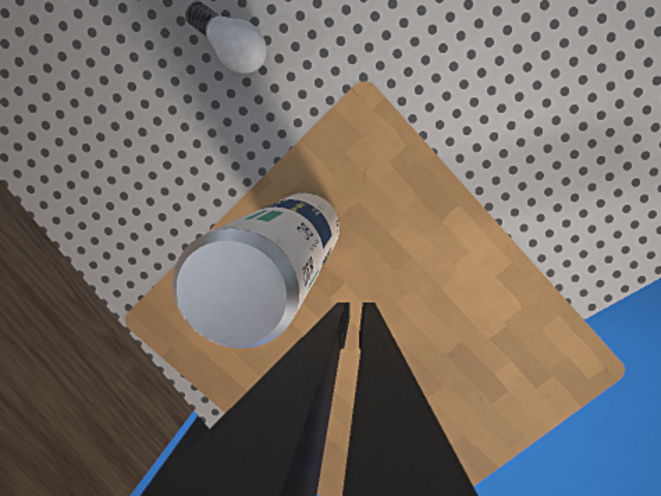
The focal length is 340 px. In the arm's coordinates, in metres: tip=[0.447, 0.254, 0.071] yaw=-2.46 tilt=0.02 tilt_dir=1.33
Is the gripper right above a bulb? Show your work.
Bulb: at (228, 38)
Where the gripper would land: (369, 242)
Offset right in the picture ~ -0.088 m
Offset up in the picture ~ 0.139 m
Picture right, in the arm's axes = (cos(yaw), sin(yaw)) = (cos(-2.46), sin(-2.46)) = (-0.777, -0.630)
Picture up, in the arm's axes = (-sin(yaw), cos(yaw)) = (0.630, -0.777)
Move = offset right * picture right + offset up * picture up = -0.088 * (-0.777, -0.630) + 0.139 * (0.630, -0.777) = (0.156, -0.053) m
Target = tip + move = (0.447, 0.254) + (0.156, -0.053) = (0.603, 0.201) m
Length of the move = sqrt(0.156**2 + (-0.053)**2) = 0.165 m
Lined up (within 0.02 m)? 0.165 >= 0.02, so no
